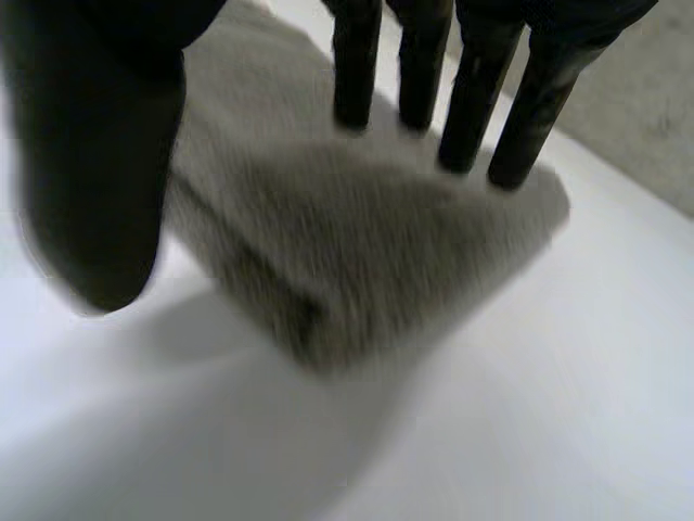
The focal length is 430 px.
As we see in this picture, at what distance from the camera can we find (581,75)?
23.35 inches

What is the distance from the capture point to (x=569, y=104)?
61.1 centimetres

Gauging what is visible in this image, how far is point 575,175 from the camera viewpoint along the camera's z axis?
1.711ft

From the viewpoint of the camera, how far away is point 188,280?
1.004 ft

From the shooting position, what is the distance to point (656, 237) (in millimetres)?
473

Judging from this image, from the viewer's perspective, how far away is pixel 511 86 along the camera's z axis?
0.65m

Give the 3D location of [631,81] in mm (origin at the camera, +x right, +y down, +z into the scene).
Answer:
(381, -231, 559)

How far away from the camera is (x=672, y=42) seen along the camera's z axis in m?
0.52

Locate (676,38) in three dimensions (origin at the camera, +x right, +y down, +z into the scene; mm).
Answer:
(409, -268, 521)

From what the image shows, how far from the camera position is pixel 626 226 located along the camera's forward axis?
1.521ft

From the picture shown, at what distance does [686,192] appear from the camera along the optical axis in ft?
1.81

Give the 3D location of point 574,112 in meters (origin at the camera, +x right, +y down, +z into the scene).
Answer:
(0.332, -0.208, 0.610)
